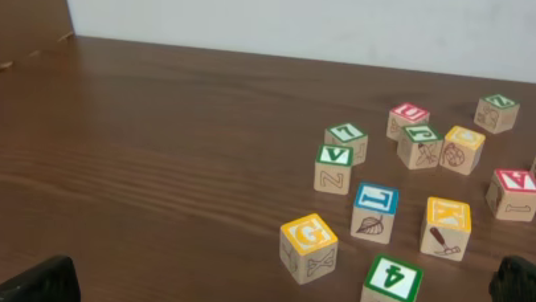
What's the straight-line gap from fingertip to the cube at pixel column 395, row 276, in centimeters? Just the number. 19.0
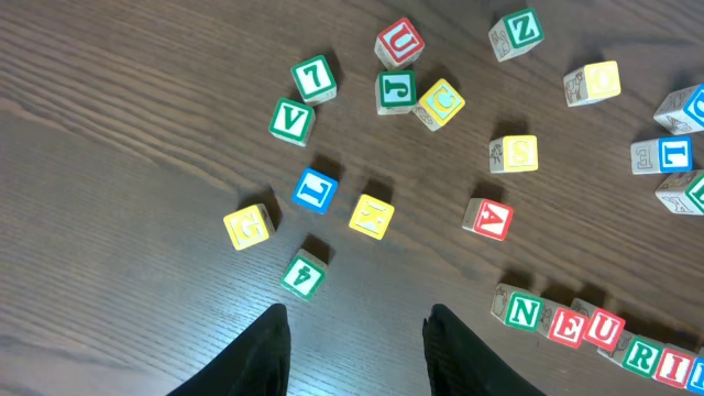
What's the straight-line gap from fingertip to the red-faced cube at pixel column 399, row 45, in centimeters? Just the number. 26.2
